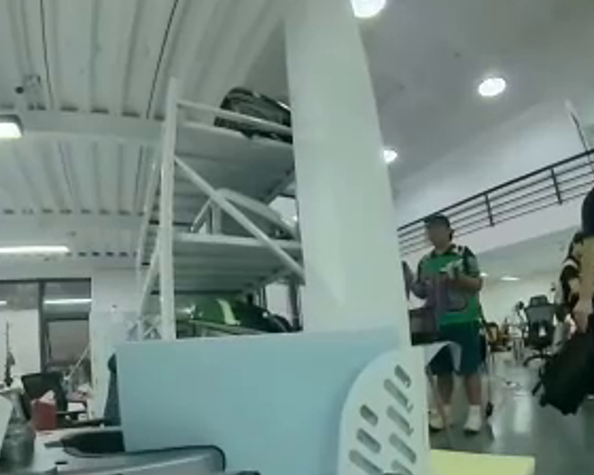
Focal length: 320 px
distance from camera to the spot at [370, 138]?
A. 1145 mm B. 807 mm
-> A.
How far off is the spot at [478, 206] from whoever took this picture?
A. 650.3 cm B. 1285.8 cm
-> A.
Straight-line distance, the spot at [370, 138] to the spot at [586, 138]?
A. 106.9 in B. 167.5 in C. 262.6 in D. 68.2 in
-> C.
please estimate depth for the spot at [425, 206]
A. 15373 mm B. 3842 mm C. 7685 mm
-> C.
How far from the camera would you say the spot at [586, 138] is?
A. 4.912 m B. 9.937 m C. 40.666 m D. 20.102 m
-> A.
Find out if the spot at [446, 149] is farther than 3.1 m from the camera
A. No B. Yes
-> B.
